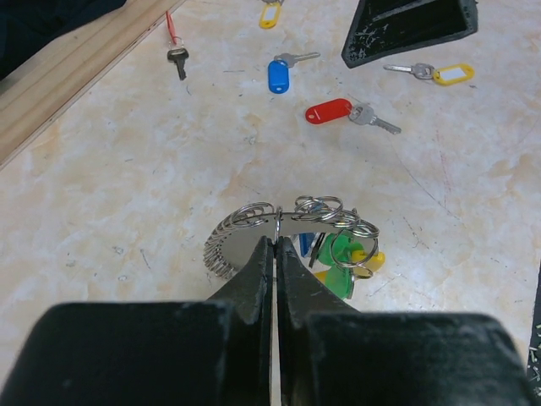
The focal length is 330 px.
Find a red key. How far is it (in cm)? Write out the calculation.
Position in the image: (322, 113)
Opposite edges: (306, 118), (351, 104)
Apparent span = √((351 − 306)² + (118 − 104)²) = 47 px
True span ≈ 4.8 cm
Distance = focal length × true span / apparent span = 330 × 4.8 / 47 = 33.7 cm
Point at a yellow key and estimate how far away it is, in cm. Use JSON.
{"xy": [461, 72], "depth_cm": 36.0}
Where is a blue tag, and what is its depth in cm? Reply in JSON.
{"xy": [279, 71], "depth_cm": 36.0}
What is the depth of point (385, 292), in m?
0.250
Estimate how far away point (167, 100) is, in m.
0.351
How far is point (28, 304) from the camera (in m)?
0.251
